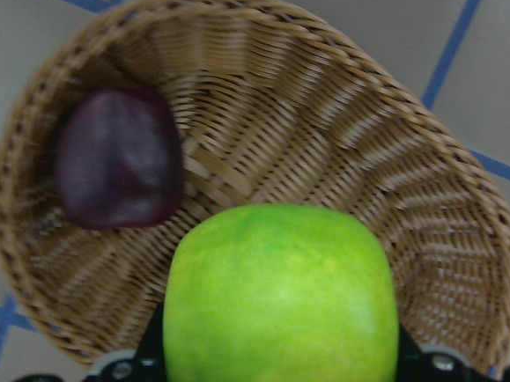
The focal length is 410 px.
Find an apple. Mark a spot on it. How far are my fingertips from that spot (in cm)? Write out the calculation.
Where the fingertips would meet: pixel (268, 318), depth ≈ 16.0 cm
Apple: pixel (281, 296), depth ≈ 12.5 cm
Forward = object depth - fingertip depth = 12.5 - 16.0 = -3.5 cm
Right of the fingertips ≈ 0.1 cm
Down from the fingertips ≈ -1.9 cm
Total distance = sqrt(forward^2 + right^2 + down^2) = sqrt((-3.5)^2 + 0.1^2 + (-1.9)^2) = 4.0 cm
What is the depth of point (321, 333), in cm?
12.2
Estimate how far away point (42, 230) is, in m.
0.252
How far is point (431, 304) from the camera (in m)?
0.295
